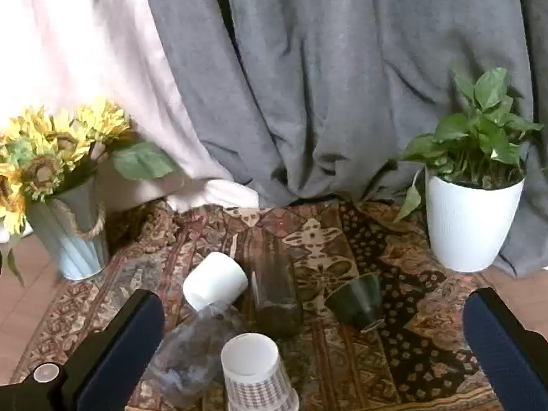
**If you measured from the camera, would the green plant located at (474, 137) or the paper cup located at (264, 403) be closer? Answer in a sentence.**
Out of the green plant located at (474, 137) and the paper cup located at (264, 403), closest to the camera is the paper cup.

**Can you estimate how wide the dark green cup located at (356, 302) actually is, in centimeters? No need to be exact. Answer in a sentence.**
The dark green cup located at (356, 302) is approximately 6 cm in width.

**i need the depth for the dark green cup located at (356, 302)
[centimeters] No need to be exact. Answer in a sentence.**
The dark green cup located at (356, 302) lies at roughly 43 cm from the camera.

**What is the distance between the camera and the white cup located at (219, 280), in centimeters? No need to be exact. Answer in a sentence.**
The white cup located at (219, 280) appears at a camera distance of 46 cm.

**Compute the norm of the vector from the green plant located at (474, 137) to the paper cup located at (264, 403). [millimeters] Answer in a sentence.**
Between the green plant located at (474, 137) and the paper cup located at (264, 403), the distance is 359 mm.

